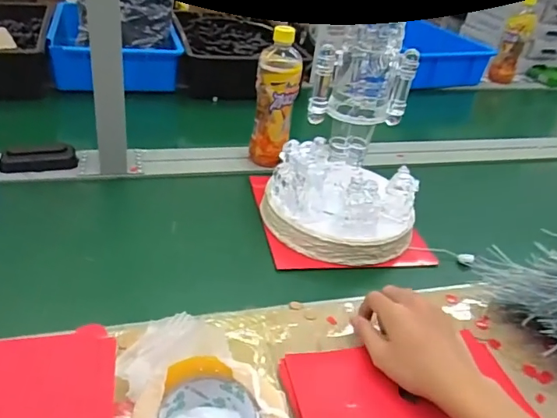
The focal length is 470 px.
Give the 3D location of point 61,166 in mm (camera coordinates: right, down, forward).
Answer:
(-333, -65, 707)

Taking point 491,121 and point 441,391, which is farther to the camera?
point 491,121

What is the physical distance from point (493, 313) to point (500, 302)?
0.055 ft

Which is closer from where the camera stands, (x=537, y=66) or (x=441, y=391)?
(x=441, y=391)

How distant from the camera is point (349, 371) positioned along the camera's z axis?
0.460 meters

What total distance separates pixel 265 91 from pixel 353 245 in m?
0.280

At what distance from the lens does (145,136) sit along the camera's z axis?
105.8 centimetres

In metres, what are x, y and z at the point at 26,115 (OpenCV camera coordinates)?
(-0.510, -0.190, 0.930)

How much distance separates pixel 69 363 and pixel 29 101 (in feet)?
2.446

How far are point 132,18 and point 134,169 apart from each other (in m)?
0.392

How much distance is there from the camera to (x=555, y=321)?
494 millimetres

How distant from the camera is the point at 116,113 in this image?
0.671 meters

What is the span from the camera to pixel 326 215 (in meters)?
0.624

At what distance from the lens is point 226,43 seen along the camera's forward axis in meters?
1.055

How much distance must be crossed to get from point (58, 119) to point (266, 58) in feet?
1.717

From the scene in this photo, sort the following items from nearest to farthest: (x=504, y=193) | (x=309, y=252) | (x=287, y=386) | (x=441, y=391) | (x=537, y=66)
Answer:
(x=441, y=391), (x=287, y=386), (x=309, y=252), (x=504, y=193), (x=537, y=66)

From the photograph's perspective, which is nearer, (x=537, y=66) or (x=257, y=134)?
(x=257, y=134)

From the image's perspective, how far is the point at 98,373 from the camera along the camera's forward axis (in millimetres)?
344

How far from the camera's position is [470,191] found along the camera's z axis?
1373mm

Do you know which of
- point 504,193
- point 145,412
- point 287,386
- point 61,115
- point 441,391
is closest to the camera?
point 145,412

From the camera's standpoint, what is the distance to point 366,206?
590 mm

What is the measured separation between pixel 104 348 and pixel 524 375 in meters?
0.413

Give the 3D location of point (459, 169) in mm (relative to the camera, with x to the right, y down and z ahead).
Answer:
(510, -111, 1373)
